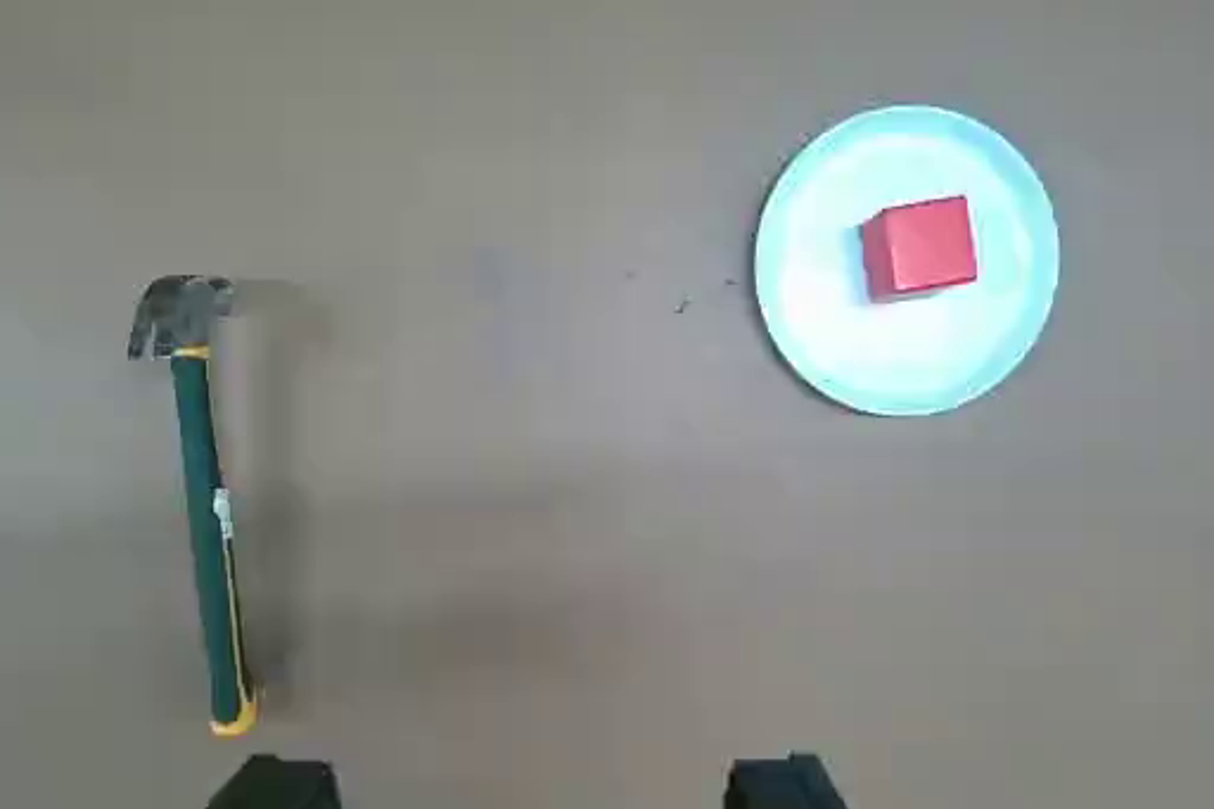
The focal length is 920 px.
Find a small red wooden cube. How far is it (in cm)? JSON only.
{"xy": [916, 247], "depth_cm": 52.0}
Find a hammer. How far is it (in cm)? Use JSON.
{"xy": [174, 314], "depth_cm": 49.8}
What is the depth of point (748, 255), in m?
0.57
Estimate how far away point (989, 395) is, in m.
0.57
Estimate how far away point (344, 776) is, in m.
0.60
